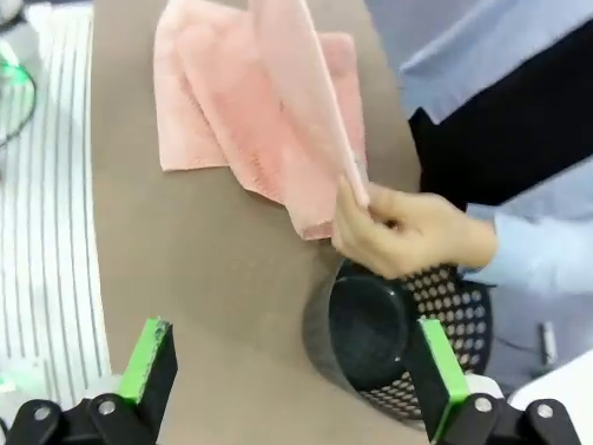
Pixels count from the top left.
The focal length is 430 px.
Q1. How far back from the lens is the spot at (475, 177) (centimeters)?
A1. About 68 centimeters from the camera.

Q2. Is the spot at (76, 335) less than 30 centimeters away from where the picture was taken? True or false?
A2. false

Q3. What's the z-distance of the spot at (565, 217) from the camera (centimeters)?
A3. It's 52 centimeters away.

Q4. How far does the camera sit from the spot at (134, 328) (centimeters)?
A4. 59 centimeters.

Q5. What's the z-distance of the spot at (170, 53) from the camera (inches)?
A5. 29 inches from the camera.

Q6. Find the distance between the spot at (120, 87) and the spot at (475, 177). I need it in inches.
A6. Roughly 25 inches in a straight line.

